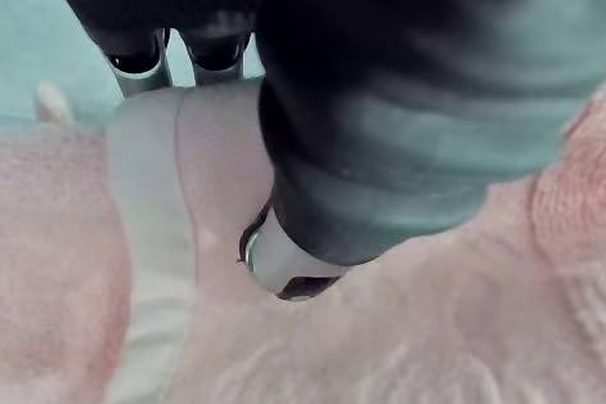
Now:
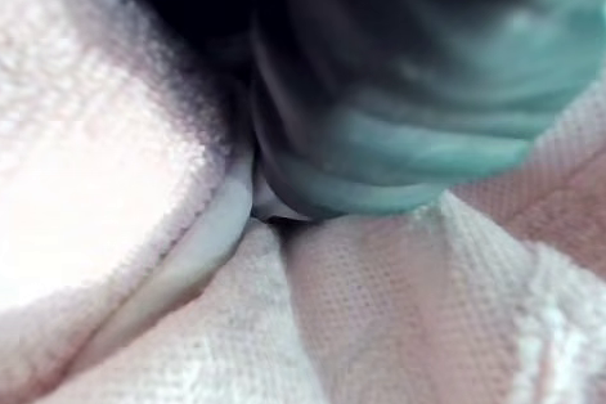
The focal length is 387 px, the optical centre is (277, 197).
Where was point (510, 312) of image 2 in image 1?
out of view
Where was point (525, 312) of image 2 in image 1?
out of view
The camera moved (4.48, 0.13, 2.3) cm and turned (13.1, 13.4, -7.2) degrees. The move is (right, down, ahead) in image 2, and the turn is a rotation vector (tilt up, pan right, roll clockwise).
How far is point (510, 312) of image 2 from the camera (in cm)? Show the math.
Match in image 1: out of view, so can't triangulate
Estimated depth ≈ 8.4 cm
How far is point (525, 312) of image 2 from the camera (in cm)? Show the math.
Match in image 1: out of view, so can't triangulate
Estimated depth ≈ 8.3 cm
